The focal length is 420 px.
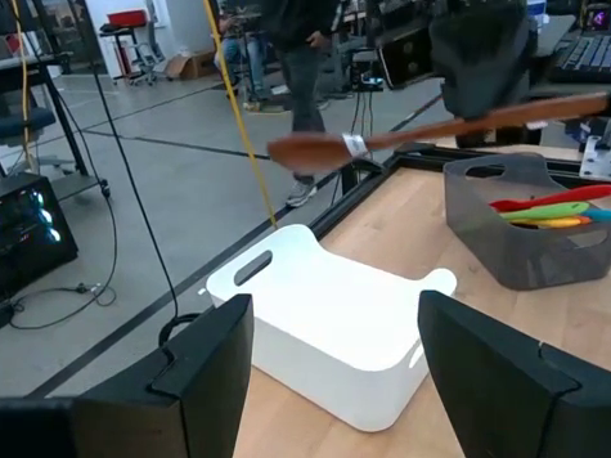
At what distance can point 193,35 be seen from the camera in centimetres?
594.2

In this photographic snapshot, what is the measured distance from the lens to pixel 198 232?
7.938 ft

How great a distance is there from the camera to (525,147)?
0.769 m

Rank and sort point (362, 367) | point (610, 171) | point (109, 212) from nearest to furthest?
1. point (362, 367)
2. point (610, 171)
3. point (109, 212)

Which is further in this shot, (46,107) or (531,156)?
(46,107)

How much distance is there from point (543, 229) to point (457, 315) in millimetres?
367

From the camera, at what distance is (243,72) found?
5.150 m

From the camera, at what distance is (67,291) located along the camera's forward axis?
1.989 meters

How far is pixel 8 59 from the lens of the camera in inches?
90.13

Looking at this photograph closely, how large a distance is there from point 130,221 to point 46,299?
2.494 feet

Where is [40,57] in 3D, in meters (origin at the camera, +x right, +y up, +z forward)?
(-1.557, 1.009, 2.389)

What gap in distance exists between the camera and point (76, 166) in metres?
2.984

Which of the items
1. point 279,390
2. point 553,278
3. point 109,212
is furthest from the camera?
point 109,212

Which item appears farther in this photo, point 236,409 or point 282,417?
point 282,417

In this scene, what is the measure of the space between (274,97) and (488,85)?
4.837 metres

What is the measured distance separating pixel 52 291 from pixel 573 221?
7.283ft

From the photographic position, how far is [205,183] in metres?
3.068

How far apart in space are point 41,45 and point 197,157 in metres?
1.378

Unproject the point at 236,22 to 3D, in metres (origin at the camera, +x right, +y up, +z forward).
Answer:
(-0.793, 2.353, 4.725)

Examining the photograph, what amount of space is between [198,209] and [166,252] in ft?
1.724

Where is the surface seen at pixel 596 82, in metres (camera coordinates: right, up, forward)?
(0.597, 0.300, 0.866)

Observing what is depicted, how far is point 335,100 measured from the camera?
4693 mm

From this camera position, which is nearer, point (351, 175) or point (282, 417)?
point (282, 417)
